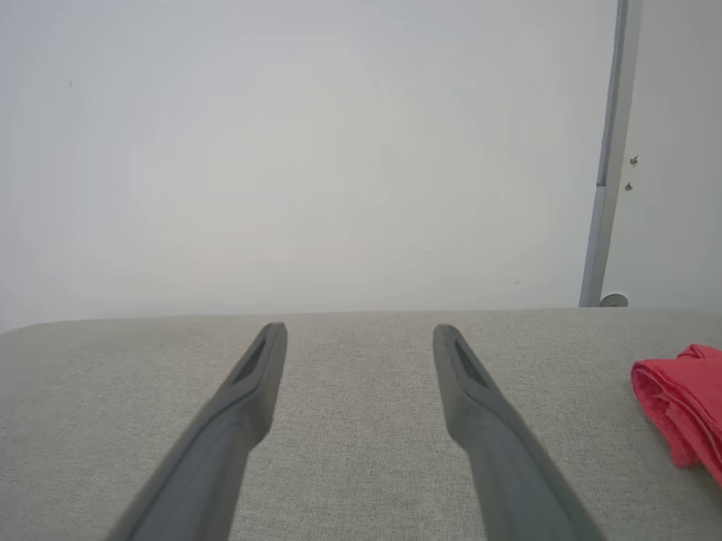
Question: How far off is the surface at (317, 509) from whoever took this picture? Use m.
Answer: Looks like 0.228 meters.

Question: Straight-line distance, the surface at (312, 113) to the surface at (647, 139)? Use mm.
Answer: Estimated: 476 millimeters.

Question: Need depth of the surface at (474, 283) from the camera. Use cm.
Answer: 60.9 centimeters.

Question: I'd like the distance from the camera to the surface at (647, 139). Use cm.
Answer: The depth is 51.5 centimeters.

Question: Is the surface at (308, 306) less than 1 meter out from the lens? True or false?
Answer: true

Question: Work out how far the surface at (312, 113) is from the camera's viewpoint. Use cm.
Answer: I'd say 52.7 centimeters.

